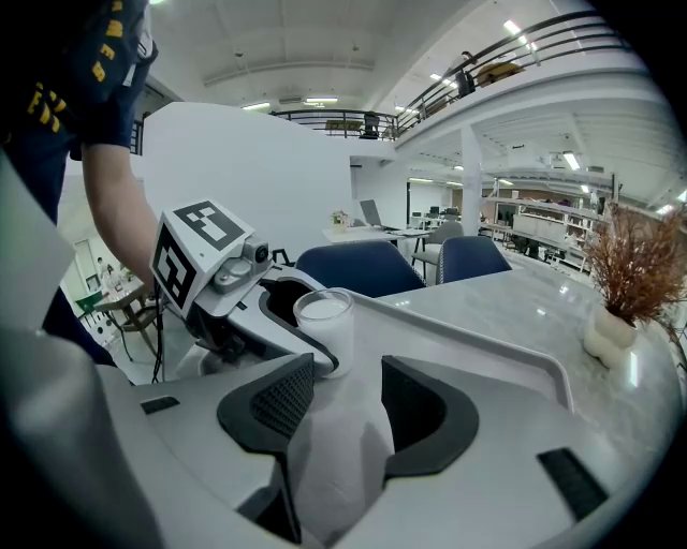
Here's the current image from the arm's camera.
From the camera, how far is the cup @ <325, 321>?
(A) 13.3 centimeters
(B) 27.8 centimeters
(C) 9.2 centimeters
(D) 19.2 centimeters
(A)
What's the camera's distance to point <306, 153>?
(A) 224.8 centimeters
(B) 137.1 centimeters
(A)
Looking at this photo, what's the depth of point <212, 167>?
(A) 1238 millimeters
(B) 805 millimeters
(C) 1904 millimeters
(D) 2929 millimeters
(C)
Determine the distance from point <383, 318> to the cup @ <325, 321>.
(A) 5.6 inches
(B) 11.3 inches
(A)
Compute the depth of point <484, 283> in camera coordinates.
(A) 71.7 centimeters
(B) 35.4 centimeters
(B)
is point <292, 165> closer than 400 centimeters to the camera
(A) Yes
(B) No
(A)
